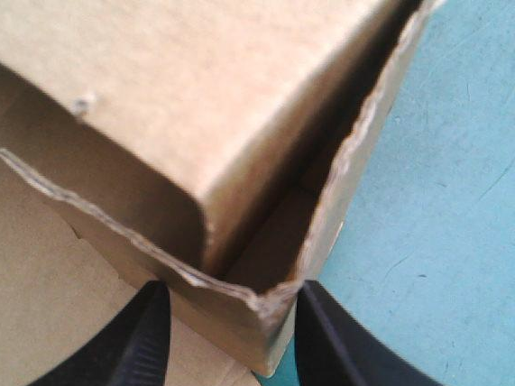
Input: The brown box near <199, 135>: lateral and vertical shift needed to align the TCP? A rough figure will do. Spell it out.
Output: Left one centimetre, then up six centimetres.
